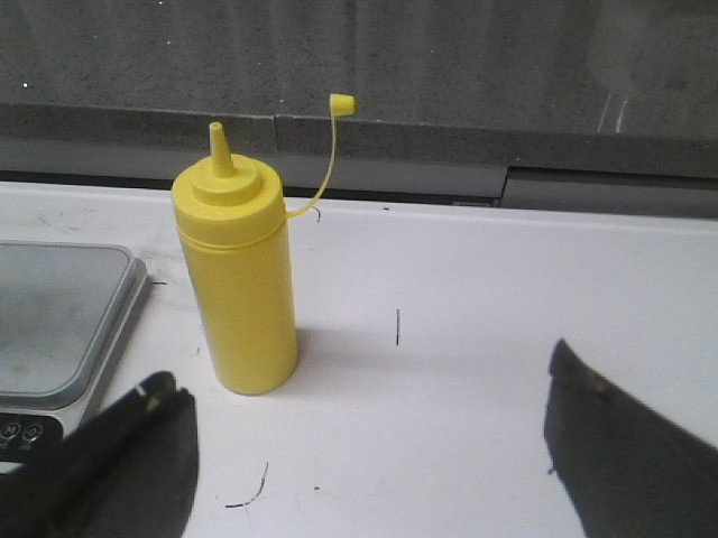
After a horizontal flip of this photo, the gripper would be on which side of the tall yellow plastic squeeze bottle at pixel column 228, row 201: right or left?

Left.

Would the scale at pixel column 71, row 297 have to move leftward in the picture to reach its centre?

No.

